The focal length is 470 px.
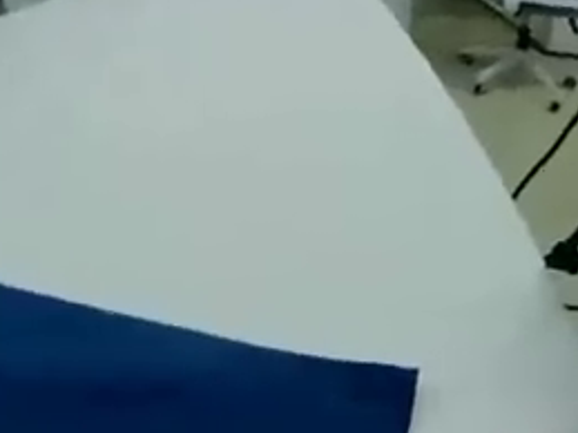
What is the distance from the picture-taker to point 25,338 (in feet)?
0.569

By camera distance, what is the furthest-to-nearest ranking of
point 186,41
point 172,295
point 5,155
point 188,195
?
point 186,41, point 5,155, point 188,195, point 172,295

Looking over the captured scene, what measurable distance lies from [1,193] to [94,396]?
189mm

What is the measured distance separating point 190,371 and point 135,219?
3.96 inches

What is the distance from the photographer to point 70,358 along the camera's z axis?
16.4cm

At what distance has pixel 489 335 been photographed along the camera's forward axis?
0.159m

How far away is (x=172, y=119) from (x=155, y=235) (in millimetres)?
115

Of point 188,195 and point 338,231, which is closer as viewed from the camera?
point 338,231

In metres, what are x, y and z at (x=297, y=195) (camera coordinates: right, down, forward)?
(0.004, -0.010, 0.230)

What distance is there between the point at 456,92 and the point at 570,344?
6.288ft

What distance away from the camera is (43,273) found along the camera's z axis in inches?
8.17

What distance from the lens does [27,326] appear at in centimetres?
17.8

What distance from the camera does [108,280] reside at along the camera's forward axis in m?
0.200

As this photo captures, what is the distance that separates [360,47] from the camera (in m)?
0.373

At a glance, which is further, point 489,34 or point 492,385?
point 489,34

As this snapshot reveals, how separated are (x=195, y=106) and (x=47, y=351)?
201mm

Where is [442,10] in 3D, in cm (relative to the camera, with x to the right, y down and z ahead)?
(98.5, -136.4, 275.5)

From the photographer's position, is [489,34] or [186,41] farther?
[489,34]

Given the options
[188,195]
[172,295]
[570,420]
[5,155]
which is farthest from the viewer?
[5,155]

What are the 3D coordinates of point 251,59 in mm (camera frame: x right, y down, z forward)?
(-30, -130, 372)

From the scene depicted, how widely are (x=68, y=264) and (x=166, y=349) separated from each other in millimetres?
82

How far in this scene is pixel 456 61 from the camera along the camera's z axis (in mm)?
2118

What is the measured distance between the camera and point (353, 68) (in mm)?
342
